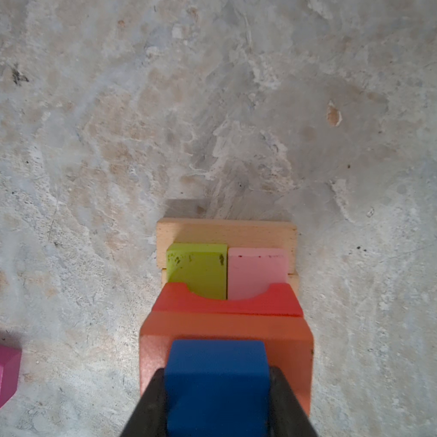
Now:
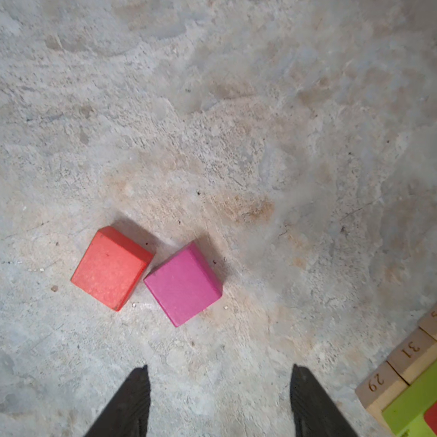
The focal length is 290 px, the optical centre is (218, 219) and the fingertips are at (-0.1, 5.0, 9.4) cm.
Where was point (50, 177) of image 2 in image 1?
out of view
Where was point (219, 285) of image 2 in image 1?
[20, 351]
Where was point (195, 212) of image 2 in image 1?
out of view
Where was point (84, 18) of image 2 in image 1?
out of view
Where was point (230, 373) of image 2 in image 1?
[81, 403]
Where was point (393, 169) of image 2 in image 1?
[47, 175]
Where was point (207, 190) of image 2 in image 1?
out of view
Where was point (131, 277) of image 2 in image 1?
out of view
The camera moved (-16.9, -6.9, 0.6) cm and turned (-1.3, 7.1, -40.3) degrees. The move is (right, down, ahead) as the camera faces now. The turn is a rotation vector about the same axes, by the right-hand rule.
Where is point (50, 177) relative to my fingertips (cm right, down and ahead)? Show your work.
In image 1: out of view, so can't triangulate
Depth by eye ≈ 15.9 cm
Right of the camera = (x - centre x) · depth / focal length = (50 - 218) · 15.9 / 290 = -9.2 cm
Down from the camera = (y - centre y) · depth / focal length = (177 - 219) · 15.9 / 290 = -2.3 cm
From the fingertips = (right, down, depth) - fingertips = (-9.2, -2.3, 15.9) - (-0.1, 5.0, 9.4) = (-9.1, -7.3, 6.5) cm
If I closed now, would that point be between the fingertips? no
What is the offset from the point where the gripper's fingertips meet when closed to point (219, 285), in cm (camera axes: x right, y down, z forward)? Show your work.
In image 1: (20, 351)
Lens distortion: small
Without the rotation = (20, 351) rotated by (1.3, -7.1, 40.3) degrees = (-77, 169)
Parallax in x = -77 - 219 = -296 px
Pixels from centre = -77 - 218 = -295 px
Depth = (focal length · move right - pixels from centre · move ahead) / parallax = (290 · (-16.9) - (-295) · 0.6) / (-296) = (-4901 - (-177)) / (-296) = -4724 / (-296) = 16.0 cm
Right of the camera ≈ 0.0 cm
Down from the camera ≈ 3.4 cm
From the fingertips = (right, down, depth) - fingertips = (0.0, 3.4, 16.0) - (-0.1, 5.0, 9.4) = (0.1, -1.6, 6.6) cm
If I closed now, would that point be between the fingertips? no
